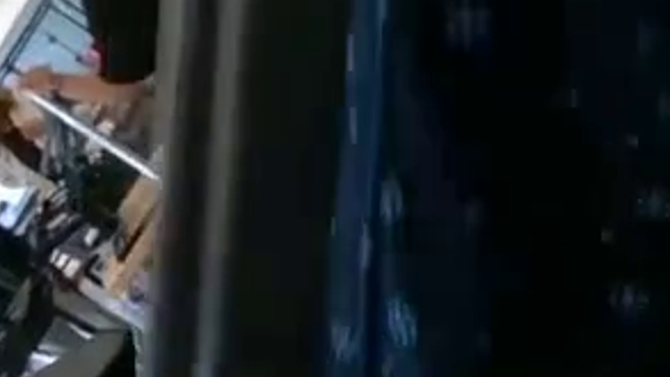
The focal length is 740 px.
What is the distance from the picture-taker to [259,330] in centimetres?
7.6

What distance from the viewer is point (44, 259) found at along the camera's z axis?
2.739 metres

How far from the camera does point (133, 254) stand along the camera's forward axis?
2598 mm

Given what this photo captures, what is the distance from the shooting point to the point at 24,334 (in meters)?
2.656

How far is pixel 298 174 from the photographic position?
0.248 feet

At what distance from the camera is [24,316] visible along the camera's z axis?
265.3 centimetres
